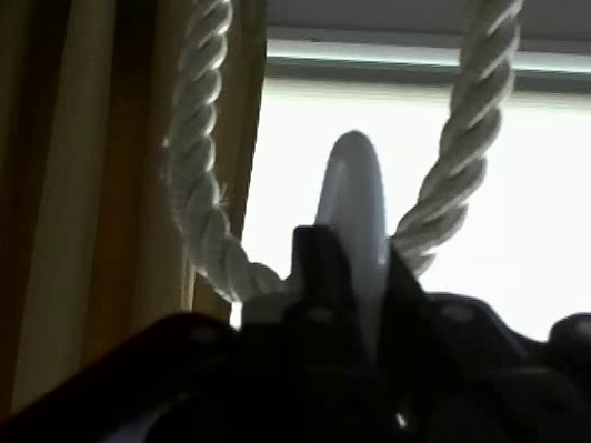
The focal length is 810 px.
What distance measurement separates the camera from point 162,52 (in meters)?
1.09

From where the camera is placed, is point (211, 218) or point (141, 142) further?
point (141, 142)

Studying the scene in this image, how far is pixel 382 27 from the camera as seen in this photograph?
1306 mm

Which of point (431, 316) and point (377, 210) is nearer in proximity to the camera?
point (431, 316)

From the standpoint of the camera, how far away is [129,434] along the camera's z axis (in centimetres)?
9.8

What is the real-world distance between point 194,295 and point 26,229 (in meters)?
0.24

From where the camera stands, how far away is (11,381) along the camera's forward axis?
0.97 metres

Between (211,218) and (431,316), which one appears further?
(211,218)

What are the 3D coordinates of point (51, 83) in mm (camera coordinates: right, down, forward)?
(-340, -193, 1101)

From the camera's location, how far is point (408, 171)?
1.27 metres

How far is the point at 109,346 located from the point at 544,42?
2.672 feet

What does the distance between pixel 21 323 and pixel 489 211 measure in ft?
2.35

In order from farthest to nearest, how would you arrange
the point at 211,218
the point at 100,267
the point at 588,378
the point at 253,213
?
the point at 253,213 → the point at 100,267 → the point at 211,218 → the point at 588,378

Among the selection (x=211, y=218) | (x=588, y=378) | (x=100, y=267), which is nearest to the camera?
(x=588, y=378)

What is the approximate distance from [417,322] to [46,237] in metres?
0.89

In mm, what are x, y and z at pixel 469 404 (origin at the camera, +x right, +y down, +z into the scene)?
(22, 23, 109)

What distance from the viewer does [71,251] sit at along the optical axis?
37.71 inches

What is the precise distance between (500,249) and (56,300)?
2.225ft

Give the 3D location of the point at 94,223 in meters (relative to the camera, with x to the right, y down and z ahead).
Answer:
(-0.253, 0.003, 1.005)

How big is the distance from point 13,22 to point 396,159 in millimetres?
601

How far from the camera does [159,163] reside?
1065 mm

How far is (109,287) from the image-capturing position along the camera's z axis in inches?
40.11

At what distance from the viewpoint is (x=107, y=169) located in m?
1.05
